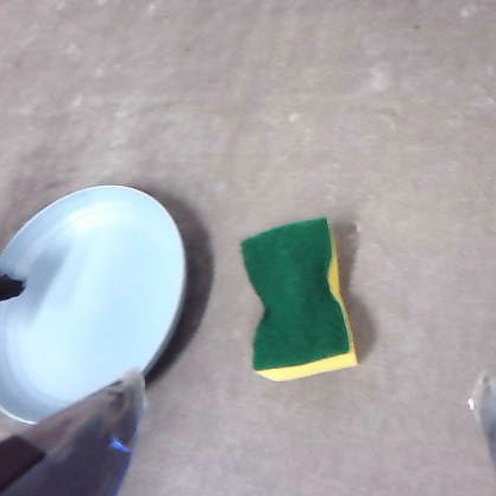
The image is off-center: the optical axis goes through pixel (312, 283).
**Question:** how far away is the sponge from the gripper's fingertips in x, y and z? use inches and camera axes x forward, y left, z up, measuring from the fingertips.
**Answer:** (8.1, 0.2, -0.3)

